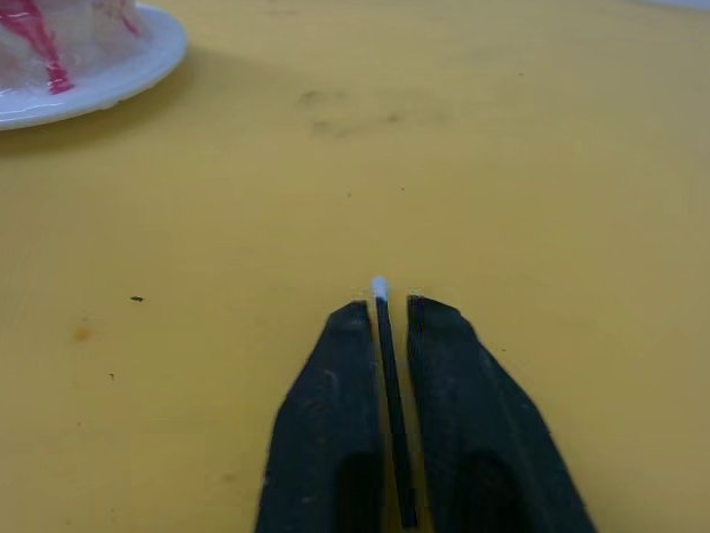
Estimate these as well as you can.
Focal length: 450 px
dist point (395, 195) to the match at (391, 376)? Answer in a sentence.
Measured in 3D, the distance from point (395, 195) to the match at (391, 376) is 6.9 centimetres.
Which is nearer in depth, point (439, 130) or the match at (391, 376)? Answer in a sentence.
For point (439, 130) versus the match at (391, 376), closer to the camera is the match at (391, 376).
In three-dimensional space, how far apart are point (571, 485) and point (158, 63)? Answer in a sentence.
A straight line from point (571, 485) to point (158, 63) would be 18.5 centimetres long.
